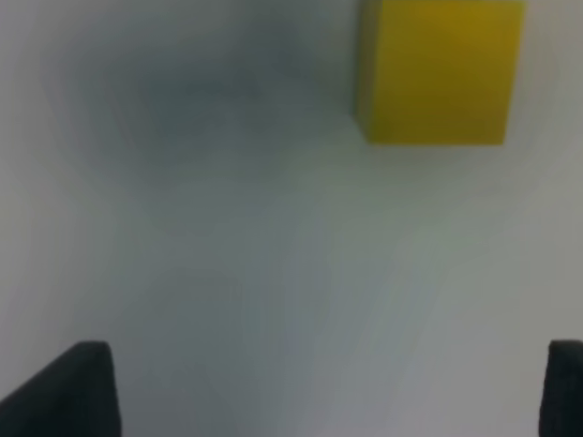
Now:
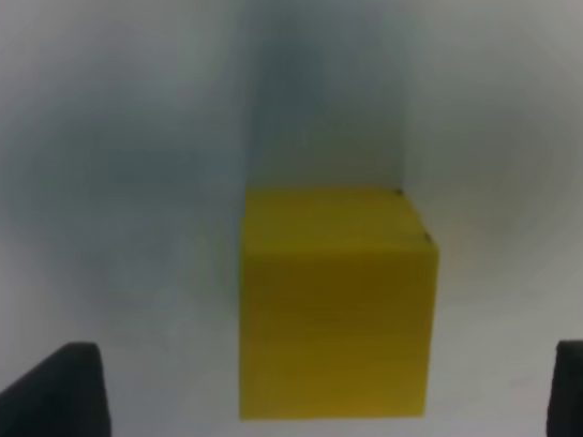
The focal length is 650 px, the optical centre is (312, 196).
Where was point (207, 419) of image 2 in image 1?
[315, 179]
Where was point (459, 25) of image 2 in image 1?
out of view
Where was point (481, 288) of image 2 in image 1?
[534, 68]
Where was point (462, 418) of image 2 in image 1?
[515, 183]
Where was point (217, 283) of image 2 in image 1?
[329, 59]
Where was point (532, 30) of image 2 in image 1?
out of view
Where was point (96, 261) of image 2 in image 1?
[240, 37]
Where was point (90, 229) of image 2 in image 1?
[237, 9]
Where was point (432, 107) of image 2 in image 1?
out of view
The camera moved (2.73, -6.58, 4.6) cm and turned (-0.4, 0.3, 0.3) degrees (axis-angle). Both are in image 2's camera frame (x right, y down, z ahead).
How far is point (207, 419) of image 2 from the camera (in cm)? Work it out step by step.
Match in image 1: (315, 179)
Lens distortion: small
With the camera's turn undone = (315, 179) rotated by (0.4, -0.3, -0.3) degrees = (311, 174)
Shift in y = 174 − 419 = -245 px
Pixels from centre = 174 − 196 = -22 px
Depth = (focal length × move down − pixels from centre × move ahead) ÷ shift = (650 × (-6.58) − (-22) × 4.6) ÷ (-245) = (-4277 − (-101.2)) ÷ (-245) = -4175.8 ÷ (-245) = 17.0 cm
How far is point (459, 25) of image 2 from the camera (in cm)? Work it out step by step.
Match in image 1: out of view, so can't triangulate
Depth by eye ≈ 14.2 cm
